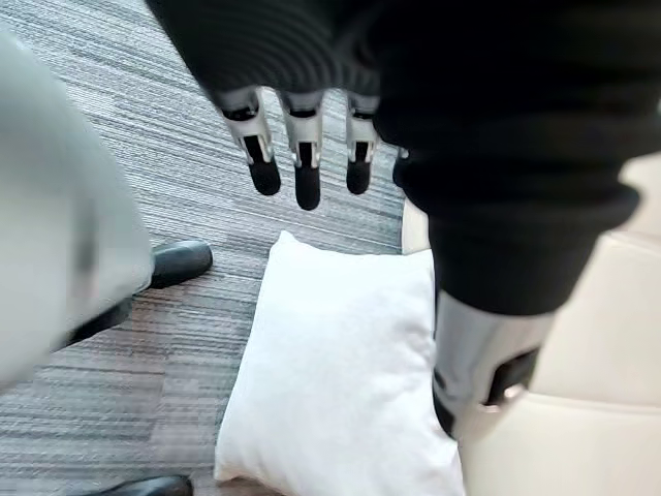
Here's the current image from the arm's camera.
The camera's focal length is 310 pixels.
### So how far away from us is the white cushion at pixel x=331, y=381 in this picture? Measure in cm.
37.5 cm

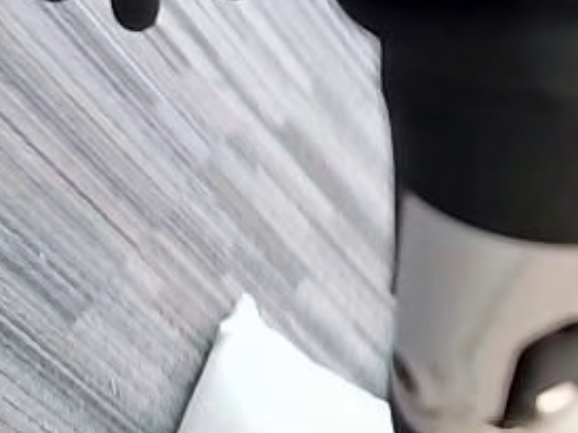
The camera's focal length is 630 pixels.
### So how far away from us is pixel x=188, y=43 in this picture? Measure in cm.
68.9 cm

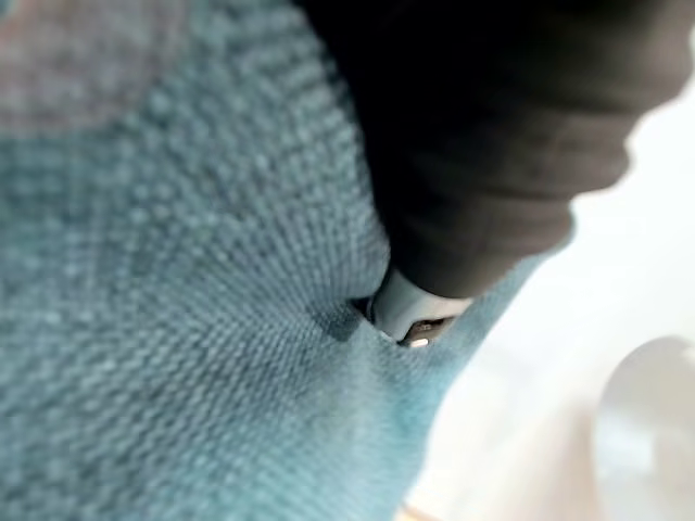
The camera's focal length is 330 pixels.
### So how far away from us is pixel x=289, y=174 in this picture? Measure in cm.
6.3 cm

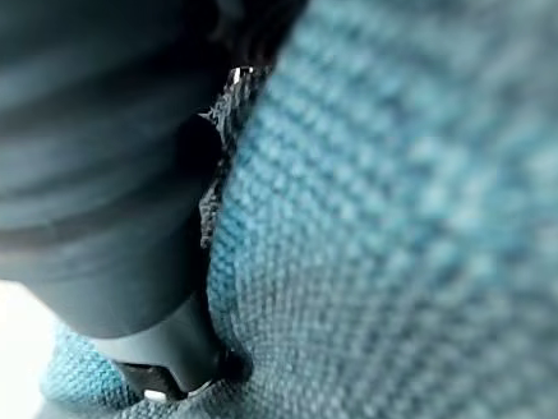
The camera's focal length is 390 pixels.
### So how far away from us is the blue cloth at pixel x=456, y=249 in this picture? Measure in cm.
3.2 cm

